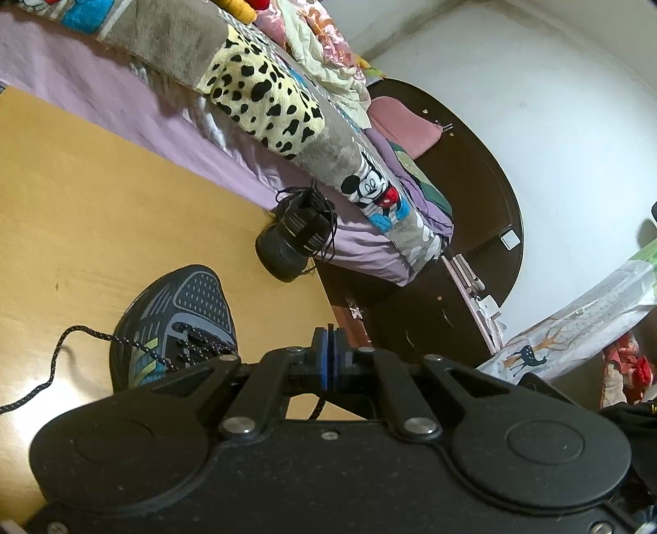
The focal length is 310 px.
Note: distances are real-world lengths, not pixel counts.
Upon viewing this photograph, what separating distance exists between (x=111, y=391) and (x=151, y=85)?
428 millimetres

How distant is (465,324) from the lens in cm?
114.5

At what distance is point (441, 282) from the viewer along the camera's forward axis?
1262 millimetres

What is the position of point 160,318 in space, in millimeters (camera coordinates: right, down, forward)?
(-129, 41, 206)

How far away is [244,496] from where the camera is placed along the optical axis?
0.133ft

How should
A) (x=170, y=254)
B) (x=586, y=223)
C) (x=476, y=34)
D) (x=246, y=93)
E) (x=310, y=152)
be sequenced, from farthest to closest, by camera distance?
(x=476, y=34), (x=586, y=223), (x=310, y=152), (x=246, y=93), (x=170, y=254)

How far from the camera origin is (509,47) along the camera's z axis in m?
1.573

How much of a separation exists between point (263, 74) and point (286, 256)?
0.327 meters

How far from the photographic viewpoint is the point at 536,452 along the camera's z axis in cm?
4.4

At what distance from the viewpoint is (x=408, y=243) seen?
1.146 m

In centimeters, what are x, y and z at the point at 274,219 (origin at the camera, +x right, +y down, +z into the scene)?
(-10.9, -8.8, 58.7)

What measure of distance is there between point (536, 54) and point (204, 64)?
235.6 cm

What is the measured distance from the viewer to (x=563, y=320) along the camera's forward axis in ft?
2.965

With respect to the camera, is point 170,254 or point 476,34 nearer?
point 170,254

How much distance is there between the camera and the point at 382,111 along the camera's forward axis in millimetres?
1754

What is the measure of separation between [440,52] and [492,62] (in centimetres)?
45.9

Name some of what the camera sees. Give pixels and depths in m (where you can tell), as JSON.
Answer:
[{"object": "bed", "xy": [255, 99], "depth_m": 0.479}, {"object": "wooden table", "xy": [83, 213], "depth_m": 0.237}, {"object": "black speckled shoelace", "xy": [320, 403]}, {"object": "dark sneaker", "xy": [177, 324], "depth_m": 0.208}]

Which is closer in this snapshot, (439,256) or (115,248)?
(115,248)
